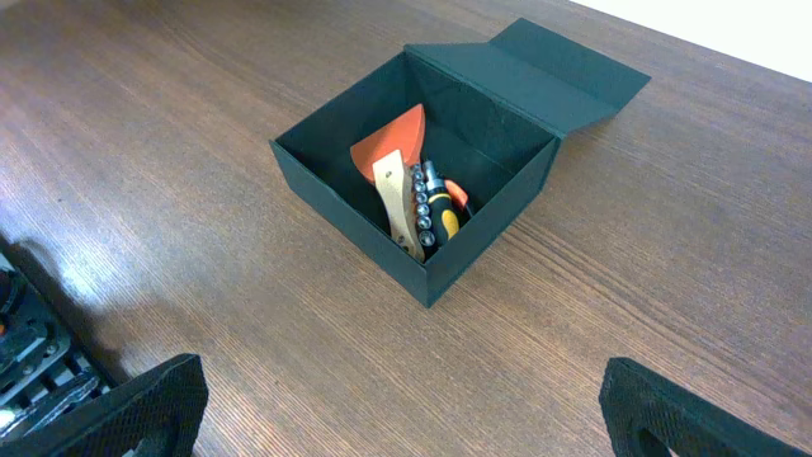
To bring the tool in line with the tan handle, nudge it left.
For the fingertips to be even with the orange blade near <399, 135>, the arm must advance 14.4 inches.
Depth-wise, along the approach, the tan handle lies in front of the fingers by 12.5 inches.
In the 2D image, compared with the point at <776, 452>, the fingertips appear higher.
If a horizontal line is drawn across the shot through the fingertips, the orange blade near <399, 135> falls above it.
